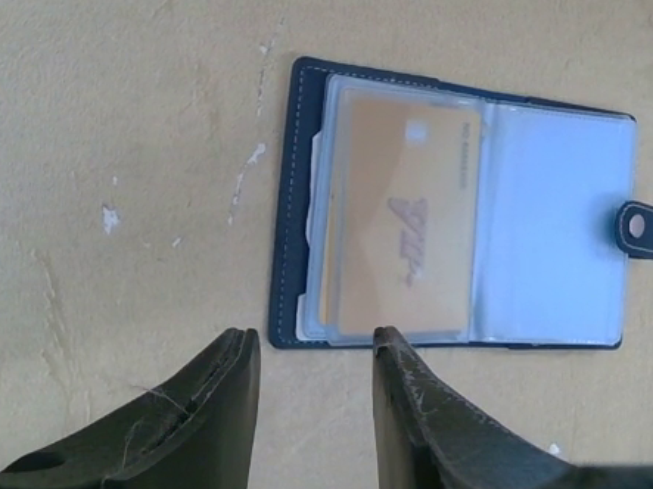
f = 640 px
Query: Should you shift left or right to be lined up with the card holder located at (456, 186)? Reply in plain English.
Result: The answer is right.
Query: Compute the distance along the gripper's forward axis from the finger tips to the card holder. Reply in plain English.
Result: Close to 96 millimetres.
